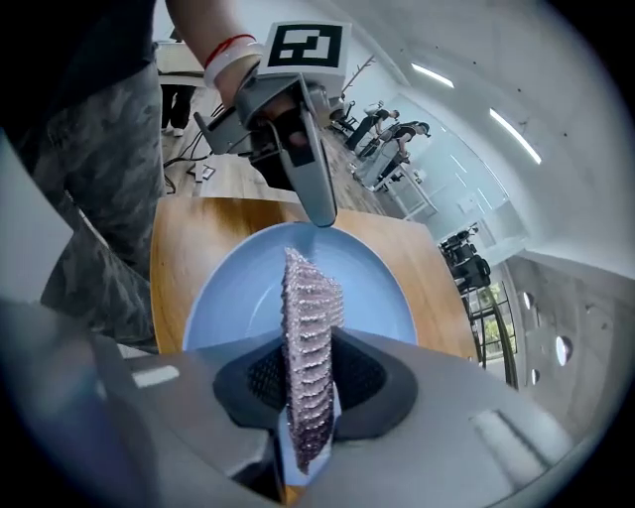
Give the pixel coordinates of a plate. (x=229, y=299)
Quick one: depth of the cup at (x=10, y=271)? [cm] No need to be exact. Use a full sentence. I'd need a view that shows the cup, and this one doesn't.
